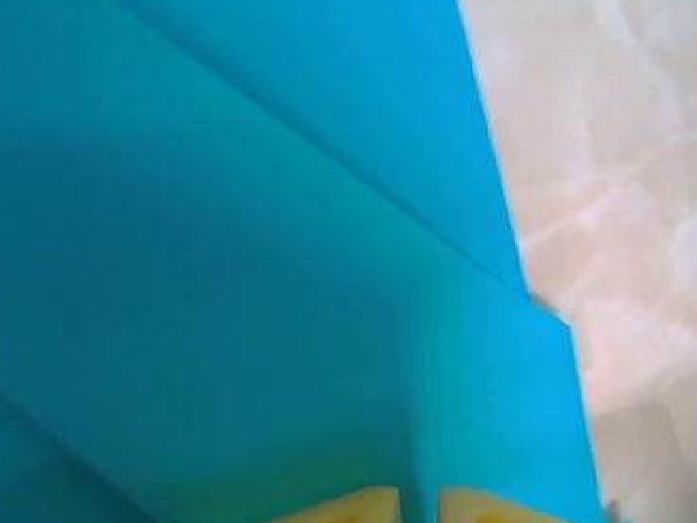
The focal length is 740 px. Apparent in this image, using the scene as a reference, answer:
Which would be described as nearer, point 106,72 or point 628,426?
point 106,72

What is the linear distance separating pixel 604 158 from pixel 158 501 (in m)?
0.073

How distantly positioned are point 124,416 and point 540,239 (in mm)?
58

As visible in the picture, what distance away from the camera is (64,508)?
2.84 inches

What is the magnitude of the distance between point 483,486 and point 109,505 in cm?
4.9

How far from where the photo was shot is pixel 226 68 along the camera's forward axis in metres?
0.073

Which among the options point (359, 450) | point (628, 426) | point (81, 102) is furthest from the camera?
point (628, 426)

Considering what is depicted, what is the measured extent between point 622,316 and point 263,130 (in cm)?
6.7

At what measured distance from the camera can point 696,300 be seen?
122 millimetres

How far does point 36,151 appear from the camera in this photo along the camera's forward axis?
65 millimetres

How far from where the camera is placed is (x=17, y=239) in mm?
66

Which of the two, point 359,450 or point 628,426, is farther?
point 628,426

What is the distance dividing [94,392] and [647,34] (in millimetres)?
88

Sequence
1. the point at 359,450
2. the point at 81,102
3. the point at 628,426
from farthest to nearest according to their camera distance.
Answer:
the point at 628,426 > the point at 359,450 > the point at 81,102

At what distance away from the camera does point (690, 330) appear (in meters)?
0.122

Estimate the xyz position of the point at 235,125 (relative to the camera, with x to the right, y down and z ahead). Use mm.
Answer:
(-11, -13, 74)

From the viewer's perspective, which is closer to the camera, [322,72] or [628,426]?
[322,72]

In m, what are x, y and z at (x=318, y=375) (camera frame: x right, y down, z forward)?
(-0.003, 0.013, 0.083)

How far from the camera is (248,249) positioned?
77mm

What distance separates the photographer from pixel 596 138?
0.335 feet

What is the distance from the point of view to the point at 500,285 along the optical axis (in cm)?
9.5

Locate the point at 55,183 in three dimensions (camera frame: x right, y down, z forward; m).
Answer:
(-0.025, -0.007, 0.066)

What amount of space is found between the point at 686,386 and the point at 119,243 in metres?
0.100
